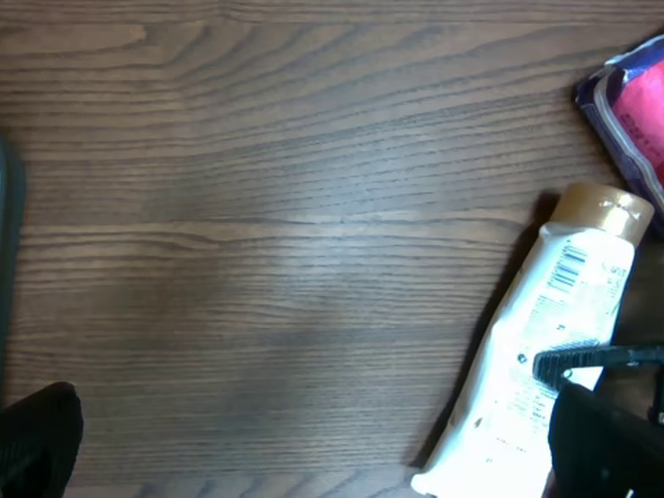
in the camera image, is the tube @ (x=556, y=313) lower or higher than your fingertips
higher

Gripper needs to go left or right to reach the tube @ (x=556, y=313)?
right

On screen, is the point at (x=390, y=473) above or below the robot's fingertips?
below

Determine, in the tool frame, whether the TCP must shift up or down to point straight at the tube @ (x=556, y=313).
down

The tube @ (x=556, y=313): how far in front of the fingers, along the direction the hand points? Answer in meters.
0.151 m

